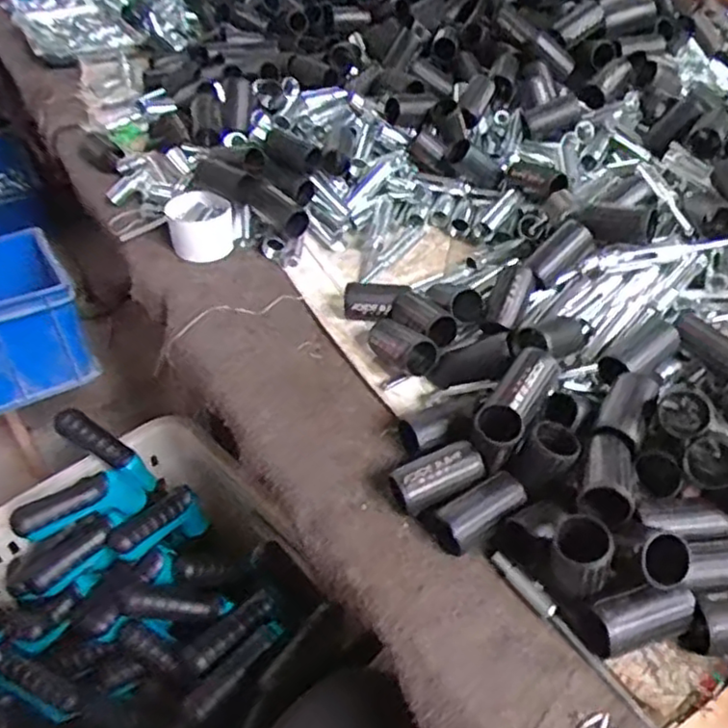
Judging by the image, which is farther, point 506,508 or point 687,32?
point 687,32

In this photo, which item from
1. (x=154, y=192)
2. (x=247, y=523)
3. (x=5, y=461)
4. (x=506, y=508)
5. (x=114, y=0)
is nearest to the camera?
(x=506, y=508)

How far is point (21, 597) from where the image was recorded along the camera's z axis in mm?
768

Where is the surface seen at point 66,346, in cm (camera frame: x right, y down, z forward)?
(-40.4, -2.4, 91.6)

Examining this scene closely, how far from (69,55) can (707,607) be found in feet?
3.788

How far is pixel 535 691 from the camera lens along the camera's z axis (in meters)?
0.392

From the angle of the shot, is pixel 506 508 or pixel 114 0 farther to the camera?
pixel 114 0

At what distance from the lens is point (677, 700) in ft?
1.274

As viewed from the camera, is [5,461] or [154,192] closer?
[154,192]

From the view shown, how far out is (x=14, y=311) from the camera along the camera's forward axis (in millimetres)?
864

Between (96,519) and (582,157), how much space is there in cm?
70.0

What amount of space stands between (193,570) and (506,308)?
0.460 metres

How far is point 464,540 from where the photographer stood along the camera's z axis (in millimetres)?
441

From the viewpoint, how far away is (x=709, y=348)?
537mm

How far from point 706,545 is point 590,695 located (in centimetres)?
12.3

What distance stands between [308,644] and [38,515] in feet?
1.092

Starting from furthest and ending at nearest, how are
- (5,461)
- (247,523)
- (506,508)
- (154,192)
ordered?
(5,461)
(247,523)
(154,192)
(506,508)

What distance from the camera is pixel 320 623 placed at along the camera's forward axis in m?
0.637

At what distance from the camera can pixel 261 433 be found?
0.550 metres

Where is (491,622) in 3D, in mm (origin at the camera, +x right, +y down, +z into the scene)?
(80, 163, 424)

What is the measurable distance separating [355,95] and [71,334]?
1.647ft

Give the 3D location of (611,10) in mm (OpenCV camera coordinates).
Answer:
(329, -470, 894)

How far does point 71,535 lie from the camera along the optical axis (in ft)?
2.565
